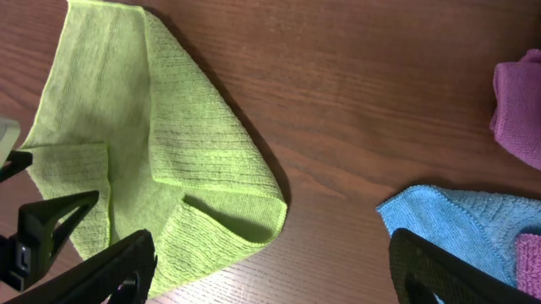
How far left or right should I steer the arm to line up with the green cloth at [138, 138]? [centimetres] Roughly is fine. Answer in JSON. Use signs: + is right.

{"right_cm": -14}

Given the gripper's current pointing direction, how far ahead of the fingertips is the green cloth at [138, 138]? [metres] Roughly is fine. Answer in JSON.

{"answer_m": 0.19}

